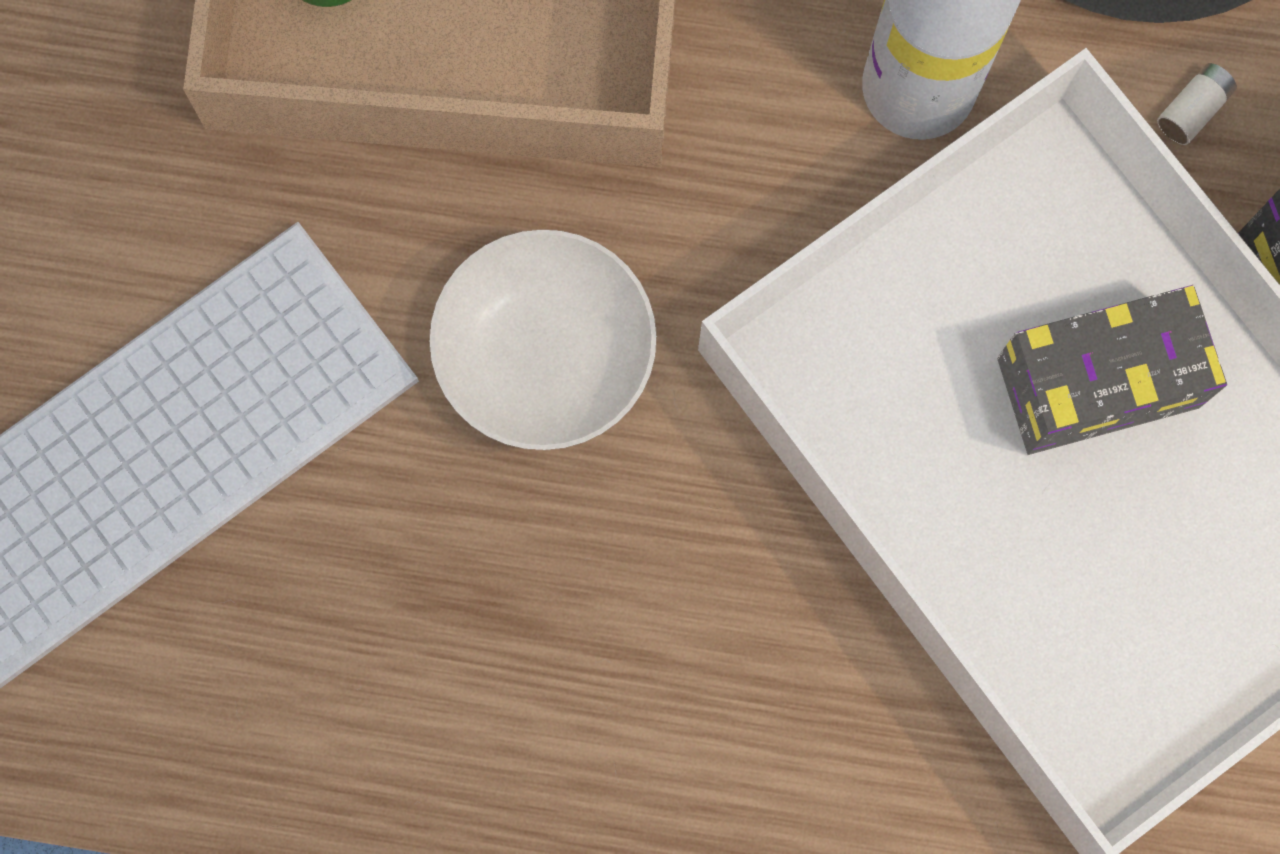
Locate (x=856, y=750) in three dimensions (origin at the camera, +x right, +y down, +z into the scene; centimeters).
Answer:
(13.4, 20.1, 138.8)

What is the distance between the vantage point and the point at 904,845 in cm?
137.7

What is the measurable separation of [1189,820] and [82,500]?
71.6 centimetres

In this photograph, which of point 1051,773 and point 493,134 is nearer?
point 1051,773

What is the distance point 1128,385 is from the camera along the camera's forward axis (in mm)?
1361

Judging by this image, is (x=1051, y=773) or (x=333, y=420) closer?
(x=1051, y=773)

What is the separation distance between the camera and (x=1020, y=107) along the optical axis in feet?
4.603

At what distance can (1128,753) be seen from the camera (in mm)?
1386

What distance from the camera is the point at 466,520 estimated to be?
141.6 centimetres

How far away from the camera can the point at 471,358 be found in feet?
4.685

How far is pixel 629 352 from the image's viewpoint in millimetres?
1424

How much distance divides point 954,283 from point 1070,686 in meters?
0.268

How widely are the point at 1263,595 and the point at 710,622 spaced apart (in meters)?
0.348

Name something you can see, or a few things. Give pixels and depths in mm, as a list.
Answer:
- box (1111, 369): 1363 mm
- keyboard (180, 437): 1411 mm

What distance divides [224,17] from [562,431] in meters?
0.351

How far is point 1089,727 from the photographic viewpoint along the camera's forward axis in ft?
4.558

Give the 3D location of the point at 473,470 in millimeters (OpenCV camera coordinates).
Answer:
(-106, 28, 1422)
